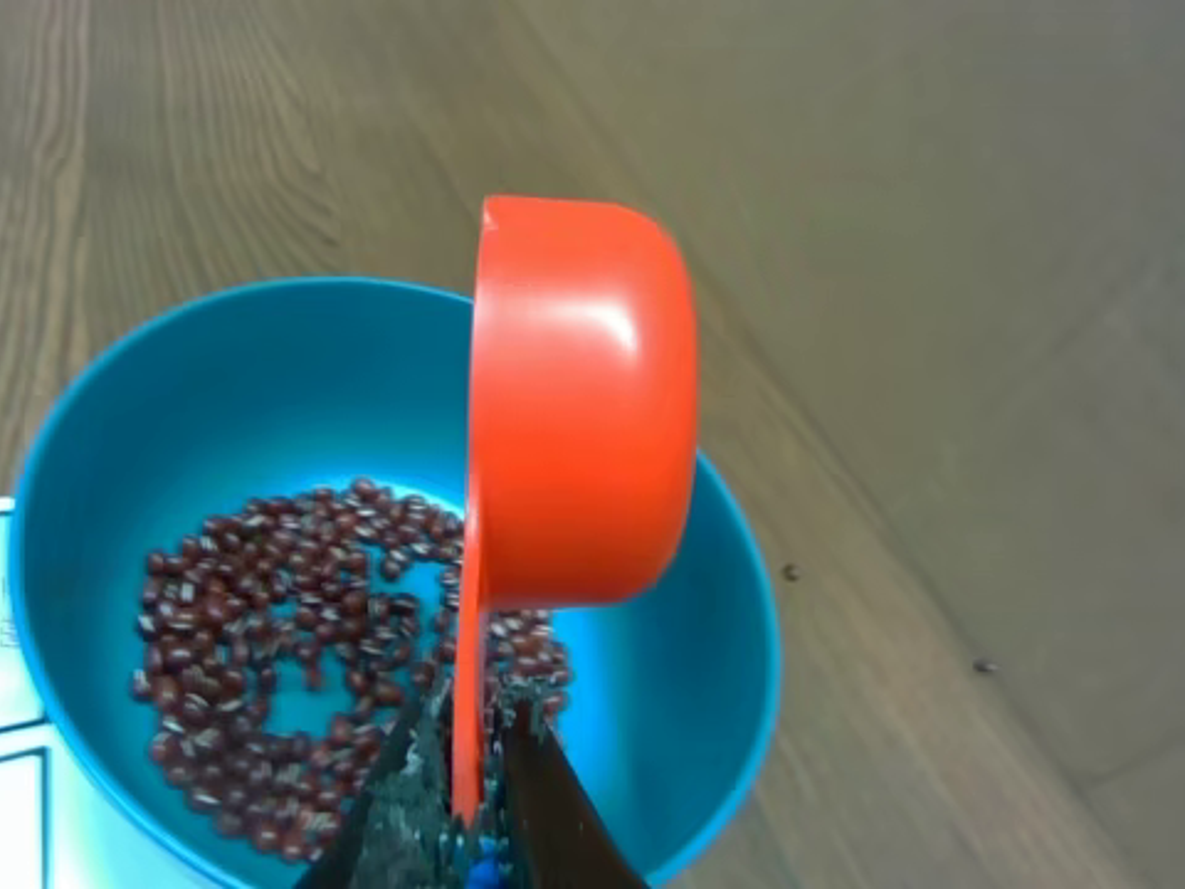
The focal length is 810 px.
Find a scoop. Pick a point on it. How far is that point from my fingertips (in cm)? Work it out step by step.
Where the fingertips would meet: pixel (490, 735), depth ≈ 9.5 cm
Scoop: pixel (583, 322), depth ≈ 9.9 cm
Forward = object depth - fingertip depth = 9.9 - 9.5 = 0.4 cm
Right of the fingertips ≈ 1.1 cm
Down from the fingertips ≈ -4.9 cm
Distance = √(forward² + right² + down²) = √(0.4² + 1.1² + (-4.9)²) = 5.0 cm
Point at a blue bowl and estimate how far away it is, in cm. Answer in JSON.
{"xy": [287, 391], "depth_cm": 23.4}
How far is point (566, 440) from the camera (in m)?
0.097
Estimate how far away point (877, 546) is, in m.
0.396
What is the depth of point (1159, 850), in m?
0.306
